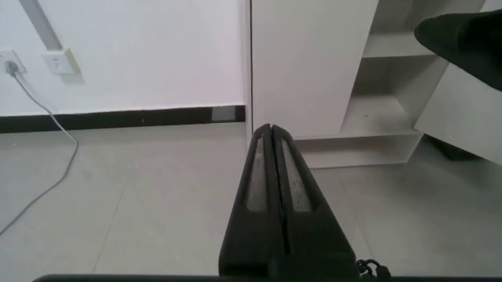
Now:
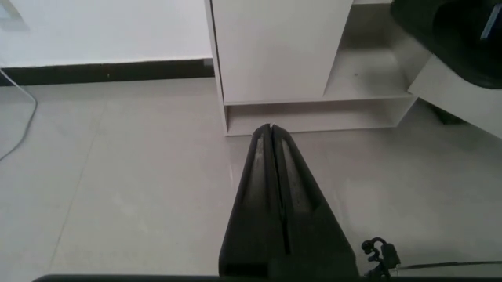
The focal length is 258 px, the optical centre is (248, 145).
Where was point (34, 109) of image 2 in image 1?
[75, 150]
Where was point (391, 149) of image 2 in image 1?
[405, 182]
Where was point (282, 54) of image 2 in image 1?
[306, 96]
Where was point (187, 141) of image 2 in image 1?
[216, 177]
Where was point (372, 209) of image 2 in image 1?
[396, 238]
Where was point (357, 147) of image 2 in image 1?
[373, 181]
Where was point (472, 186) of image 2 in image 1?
[489, 216]
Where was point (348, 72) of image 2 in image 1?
[359, 114]
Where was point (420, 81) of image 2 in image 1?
[424, 119]
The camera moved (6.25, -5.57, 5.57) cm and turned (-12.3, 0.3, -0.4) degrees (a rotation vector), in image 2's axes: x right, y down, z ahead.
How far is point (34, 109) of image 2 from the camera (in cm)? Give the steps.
In image 1: (75, 150)
Lens distortion: small
With the camera's turn undone = (75, 150) rotated by (12.3, -0.3, 0.4) degrees = (70, 93)
Disparity in x = 70 - 34 = 36 px
Pixels from centre = 70 - 248 = -178 px
Depth = (focal length * move right - pixels from centre * move ahead) / disparity = (258 * 6.25 - (-178) * 5.57) / 36 = (1612.5 - (-991.46)) / 36 = 2603.96 / 36 = 72.3 cm
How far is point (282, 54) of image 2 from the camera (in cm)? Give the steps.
In image 1: (306, 96)
Lens distortion: small
With the camera's turn undone = (306, 96) rotated by (12.3, -0.3, 0.4) degrees = (309, 36)
Disparity in x = 309 - 282 = 27 px
Pixels from centre = 309 - 248 = 61 px
Depth = (focal length * move right - pixels from centre * move ahead) / disparity = (258 * 6.25 - 61 * 5.57) / 27 = (1612.5 - 339.77) / 27 = 1272.73 / 27 = 47.1 cm
